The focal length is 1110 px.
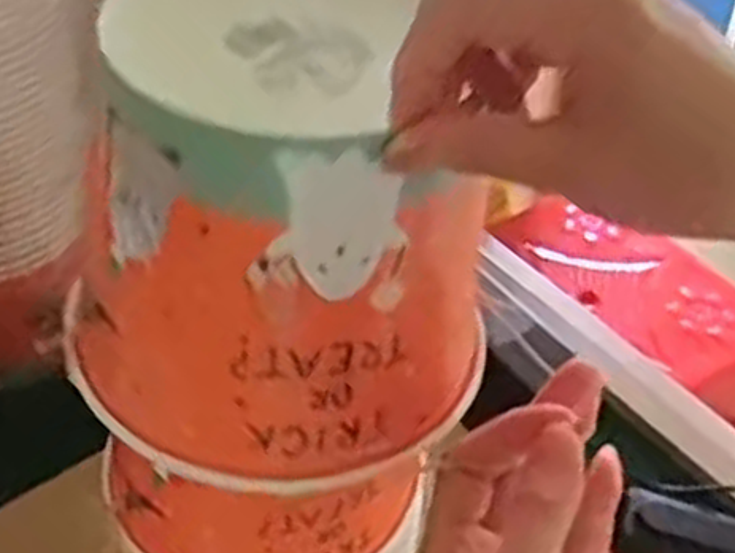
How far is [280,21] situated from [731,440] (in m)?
0.581

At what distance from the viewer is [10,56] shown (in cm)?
62.1

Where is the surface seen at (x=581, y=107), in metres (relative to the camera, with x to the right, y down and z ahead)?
(0.056, -0.045, 0.294)

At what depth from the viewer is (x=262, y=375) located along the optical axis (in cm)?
35.9

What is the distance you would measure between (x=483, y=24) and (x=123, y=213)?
0.426 feet

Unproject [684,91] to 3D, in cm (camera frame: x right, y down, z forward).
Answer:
(8.1, -4.7, 28.6)

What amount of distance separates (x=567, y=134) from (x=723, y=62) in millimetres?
43

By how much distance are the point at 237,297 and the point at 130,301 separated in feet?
0.137

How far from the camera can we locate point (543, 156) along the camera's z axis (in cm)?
30.0

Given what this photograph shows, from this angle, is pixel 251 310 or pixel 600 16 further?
pixel 251 310

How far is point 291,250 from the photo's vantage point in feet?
1.094

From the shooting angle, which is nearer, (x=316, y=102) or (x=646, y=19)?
(x=646, y=19)

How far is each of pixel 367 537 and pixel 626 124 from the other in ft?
0.998

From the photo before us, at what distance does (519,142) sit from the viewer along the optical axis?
0.303m

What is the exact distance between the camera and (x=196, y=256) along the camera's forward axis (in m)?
0.339

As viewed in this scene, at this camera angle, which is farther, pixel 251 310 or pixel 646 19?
pixel 251 310

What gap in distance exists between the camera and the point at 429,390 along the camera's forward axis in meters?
0.395

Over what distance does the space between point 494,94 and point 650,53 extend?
5.8cm

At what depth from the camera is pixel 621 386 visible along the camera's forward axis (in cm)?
86.0

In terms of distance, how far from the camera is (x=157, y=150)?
323 mm

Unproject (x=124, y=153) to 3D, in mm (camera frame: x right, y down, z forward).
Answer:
(-75, -38, 338)
